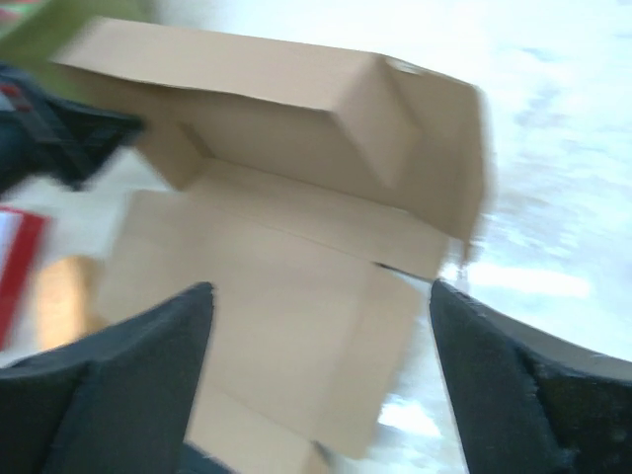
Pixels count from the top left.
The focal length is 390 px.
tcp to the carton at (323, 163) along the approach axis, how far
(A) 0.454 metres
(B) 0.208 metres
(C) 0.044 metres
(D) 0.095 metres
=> (B)
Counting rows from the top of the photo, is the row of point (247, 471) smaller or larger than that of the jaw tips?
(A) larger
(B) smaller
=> (A)
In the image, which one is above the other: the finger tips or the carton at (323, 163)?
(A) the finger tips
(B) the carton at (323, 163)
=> (B)
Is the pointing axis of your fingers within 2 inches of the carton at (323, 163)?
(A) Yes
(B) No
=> (B)
